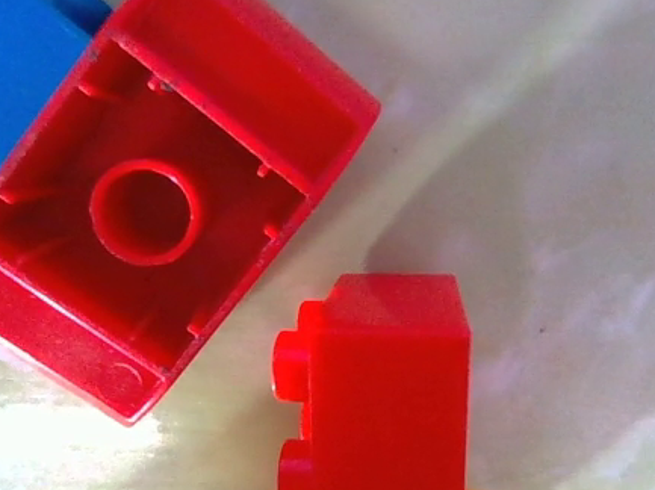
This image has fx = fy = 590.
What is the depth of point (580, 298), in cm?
10.7
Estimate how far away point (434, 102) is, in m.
0.10
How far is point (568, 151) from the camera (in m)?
0.10
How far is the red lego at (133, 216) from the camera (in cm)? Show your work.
True span: about 5.7 cm
Opposite edges: (27, 358), (282, 18)
Span in the image = sqrt((282 - 27)^2 + (358 - 18)^2) = 425 px
Distance from the camera = focal length * true span / span in the image = 590 * 5.7 / 425 = 7.9 cm
